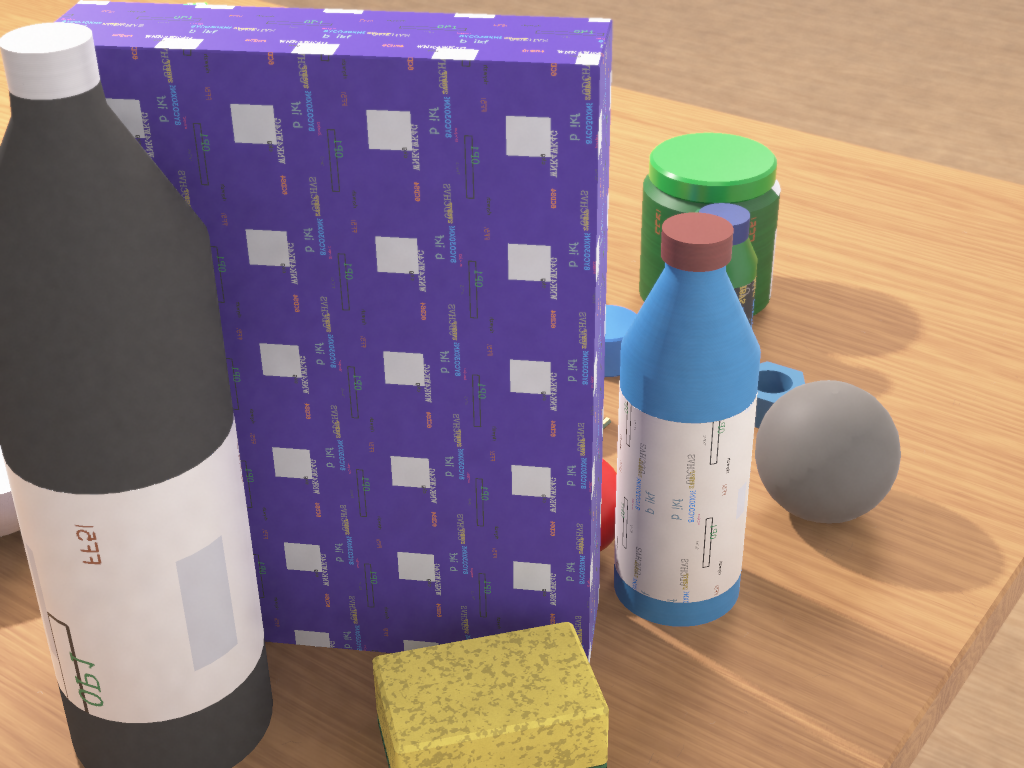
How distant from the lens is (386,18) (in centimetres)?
56.8

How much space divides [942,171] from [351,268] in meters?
0.69

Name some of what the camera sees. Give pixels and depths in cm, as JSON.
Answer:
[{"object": "bottle", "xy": [121, 429], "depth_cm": 52.5}]

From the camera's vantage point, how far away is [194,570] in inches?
22.48

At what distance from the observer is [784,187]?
1.11 metres

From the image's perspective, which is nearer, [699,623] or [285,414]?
[285,414]

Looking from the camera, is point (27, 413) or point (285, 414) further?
point (285, 414)

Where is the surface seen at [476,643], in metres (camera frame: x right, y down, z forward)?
(-0.015, 0.112, 0.638)

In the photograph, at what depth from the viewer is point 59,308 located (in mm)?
496

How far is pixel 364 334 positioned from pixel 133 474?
112mm

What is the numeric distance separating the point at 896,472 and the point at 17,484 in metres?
0.42

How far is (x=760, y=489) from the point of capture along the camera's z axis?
79.4 centimetres

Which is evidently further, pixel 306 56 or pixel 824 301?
pixel 824 301

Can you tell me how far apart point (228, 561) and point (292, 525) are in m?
0.07

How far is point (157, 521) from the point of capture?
550 mm

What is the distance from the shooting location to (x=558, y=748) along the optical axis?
0.61m

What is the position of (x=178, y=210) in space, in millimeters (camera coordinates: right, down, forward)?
(-118, -61, 524)

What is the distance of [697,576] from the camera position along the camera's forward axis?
2.253 feet
